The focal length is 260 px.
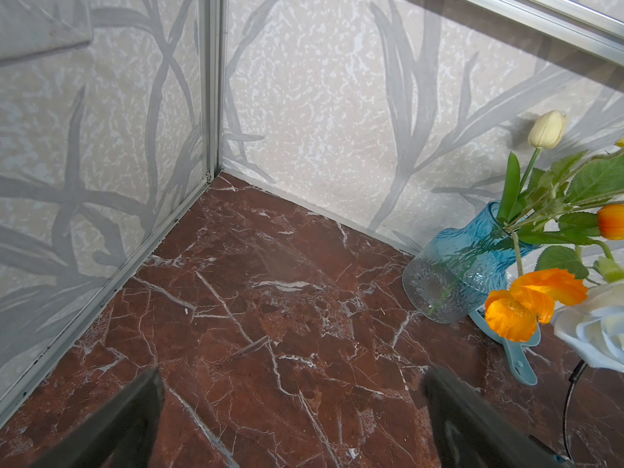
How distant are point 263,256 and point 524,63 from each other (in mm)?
461

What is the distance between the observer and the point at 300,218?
0.55 m

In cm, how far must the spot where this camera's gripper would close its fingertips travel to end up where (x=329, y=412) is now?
30.9

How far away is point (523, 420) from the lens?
0.43 m

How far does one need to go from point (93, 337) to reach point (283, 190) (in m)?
0.42

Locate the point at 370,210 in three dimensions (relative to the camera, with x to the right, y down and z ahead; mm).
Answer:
(126, -49, 587)

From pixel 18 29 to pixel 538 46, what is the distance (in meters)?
0.56

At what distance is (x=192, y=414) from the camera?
0.991 ft

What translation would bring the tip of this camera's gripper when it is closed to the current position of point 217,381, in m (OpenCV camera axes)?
(-0.116, 0.128, 0.235)

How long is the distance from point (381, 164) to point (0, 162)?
51.2 centimetres

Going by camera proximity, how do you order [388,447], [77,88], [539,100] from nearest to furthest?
1. [77,88]
2. [388,447]
3. [539,100]

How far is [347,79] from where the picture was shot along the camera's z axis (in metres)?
0.43

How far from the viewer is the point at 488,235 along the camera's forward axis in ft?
1.30

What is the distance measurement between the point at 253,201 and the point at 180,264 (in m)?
0.19

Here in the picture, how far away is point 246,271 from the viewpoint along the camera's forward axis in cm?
43.7

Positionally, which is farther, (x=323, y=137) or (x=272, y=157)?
(x=272, y=157)

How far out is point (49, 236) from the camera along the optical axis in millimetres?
283

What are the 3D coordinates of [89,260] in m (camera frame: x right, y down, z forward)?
(-0.319, 0.036, 0.353)

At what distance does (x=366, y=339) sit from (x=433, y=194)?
0.29 m

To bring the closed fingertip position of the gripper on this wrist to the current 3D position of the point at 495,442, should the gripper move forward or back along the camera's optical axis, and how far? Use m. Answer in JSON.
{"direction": "back", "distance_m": 0.030}

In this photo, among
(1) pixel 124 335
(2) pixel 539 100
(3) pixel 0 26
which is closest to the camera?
(3) pixel 0 26

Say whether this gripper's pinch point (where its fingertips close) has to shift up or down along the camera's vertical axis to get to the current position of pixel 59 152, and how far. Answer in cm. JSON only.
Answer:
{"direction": "up", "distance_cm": 13.2}

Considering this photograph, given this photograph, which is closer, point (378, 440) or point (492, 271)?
point (378, 440)

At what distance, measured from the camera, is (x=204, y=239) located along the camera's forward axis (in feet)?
1.47

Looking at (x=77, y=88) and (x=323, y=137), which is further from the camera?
(x=323, y=137)

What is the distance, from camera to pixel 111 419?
0.07 metres

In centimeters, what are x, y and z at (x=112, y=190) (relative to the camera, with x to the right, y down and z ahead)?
(-28.2, -5.7, 34.9)
